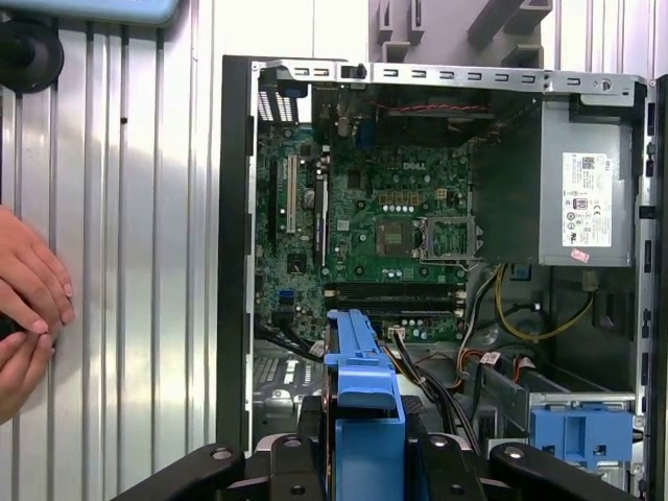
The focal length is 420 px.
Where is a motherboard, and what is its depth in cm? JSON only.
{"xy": [365, 229], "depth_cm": 48.1}
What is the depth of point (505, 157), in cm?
40.9
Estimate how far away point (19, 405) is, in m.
0.462
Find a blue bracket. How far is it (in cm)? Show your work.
Pixel: (588, 435)
Edges: (530, 436), (631, 436)
Span in the image = 631 − 530 = 101 px
Physical span ≈ 8.5 cm
Depth = focal length × physical span ÷ span in the image = 420 × 8.5 ÷ 101 = 35.3 cm
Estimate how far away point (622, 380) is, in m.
0.361
